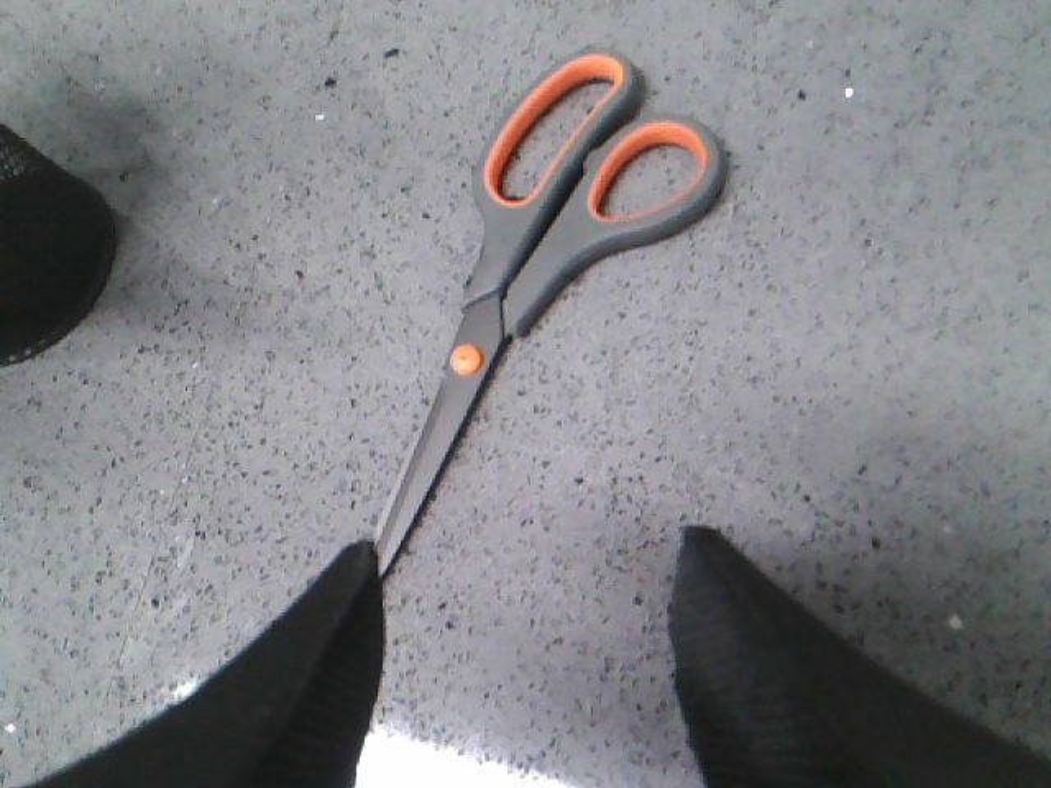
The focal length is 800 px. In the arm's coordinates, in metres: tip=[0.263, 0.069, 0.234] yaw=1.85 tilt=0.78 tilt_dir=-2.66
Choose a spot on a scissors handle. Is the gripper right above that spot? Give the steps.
Scissors handle: pixel (585, 233)
Going straight down, the gripper lands at: (622, 650)
Gap right in the picture ≈ -0.001 m
Gap up in the picture ≈ 0.128 m
Picture right, in the arm's axes = (cos(yaw), sin(yaw)) = (cos(1.85), sin(1.85)) = (-0.276, 0.961)
Picture up, in the arm's axes = (-sin(yaw), cos(yaw)) = (-0.961, -0.276)
Move = gap right × picture right + gap up × picture up = -0.001 × (-0.276, 0.961) + 0.128 × (-0.961, -0.276) = (-0.123, -0.036) m
Goal = tip + move = (0.263, 0.069) + (-0.123, -0.036) = (0.140, 0.033) m
Distance to move = √((-0.123)² + (-0.036)²) = 0.128 m
Lined up (within 0.02 m)? 0.128 ≥ 0.02, so no
